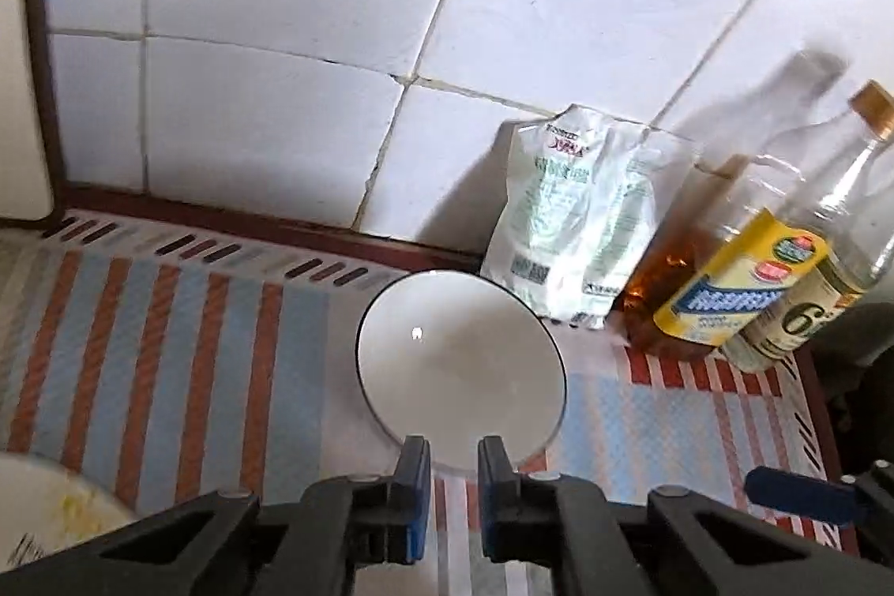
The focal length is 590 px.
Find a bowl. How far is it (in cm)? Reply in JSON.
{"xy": [454, 361], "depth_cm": 34.7}
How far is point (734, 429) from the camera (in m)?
0.433
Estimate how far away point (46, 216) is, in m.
0.303
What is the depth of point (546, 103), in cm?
32.4
